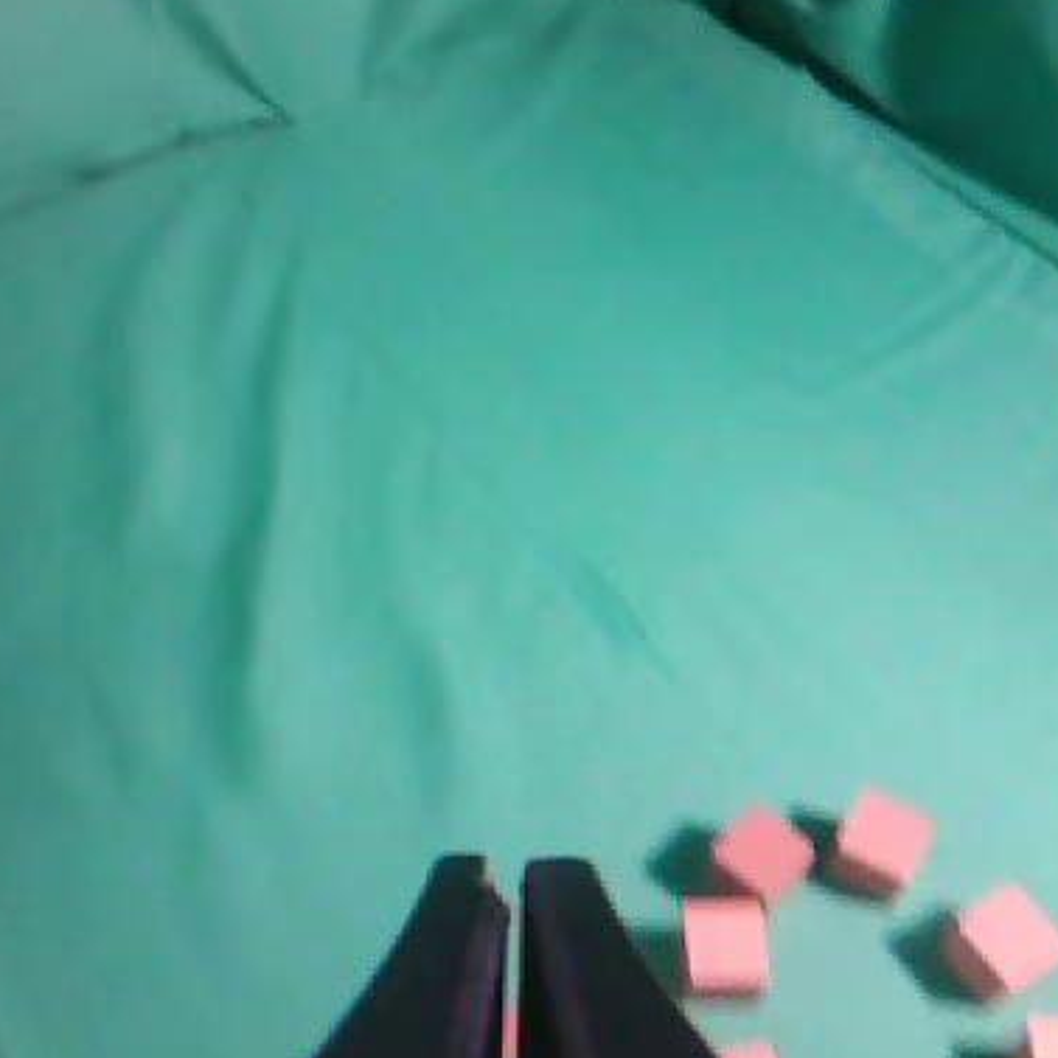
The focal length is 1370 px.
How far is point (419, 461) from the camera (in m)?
0.726
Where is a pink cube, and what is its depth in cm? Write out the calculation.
Position in the image: (1006, 944)
Opposite edges: (957, 975), (1046, 916)
Span in pixels = sqrt((1046 - 957)^2 + (975 - 916)^2) = 107 px
Real span: about 4.0 cm
Distance from the camera = focal length * real span / span in pixels = 1370 * 4.0 / 107 = 51.2 cm
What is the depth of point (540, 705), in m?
0.627
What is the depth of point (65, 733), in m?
0.622
